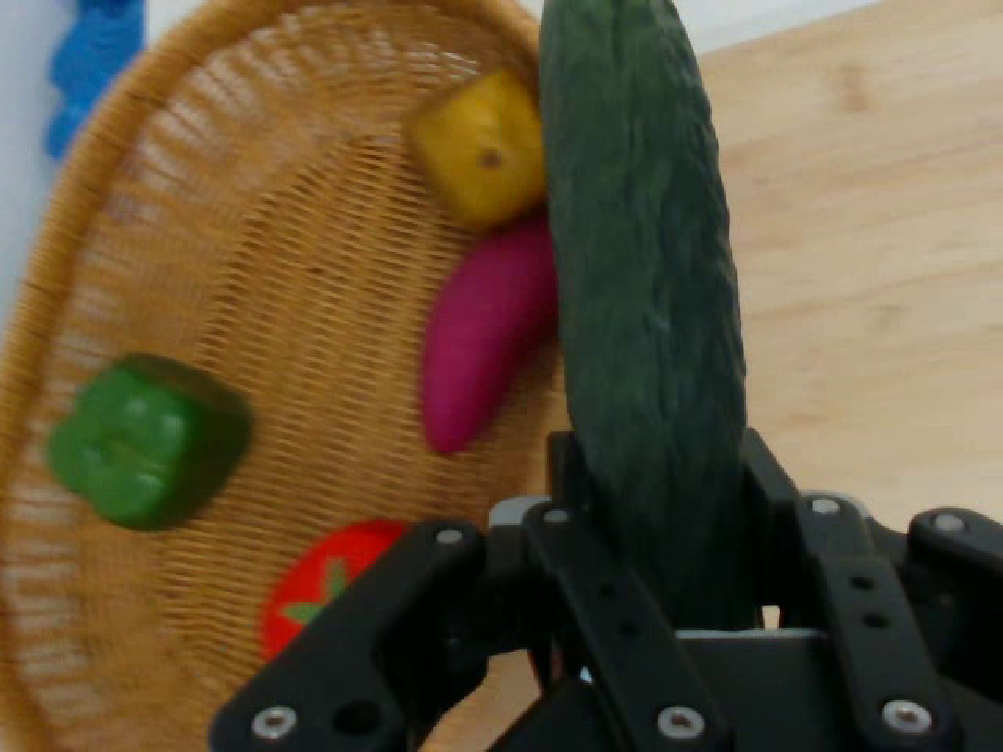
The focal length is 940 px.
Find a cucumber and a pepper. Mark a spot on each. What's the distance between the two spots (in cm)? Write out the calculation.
Cucumber: at (643, 300), depth: about 16.0 cm
Pepper: at (146, 441), depth: about 38.3 cm
Difference across the image: about 17.1 cm
Depth difference = 38.3 - 16.0 = 22.3 cm
Distance = sqrt(difference across the image^2 + depth difference^2) = sqrt(17.1^2 + 22.3^2) = 28.1 cm
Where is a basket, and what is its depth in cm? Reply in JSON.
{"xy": [237, 267], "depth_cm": 47.1}
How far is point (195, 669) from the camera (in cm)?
43.4
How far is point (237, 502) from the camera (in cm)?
44.4
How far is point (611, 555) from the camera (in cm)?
12.8
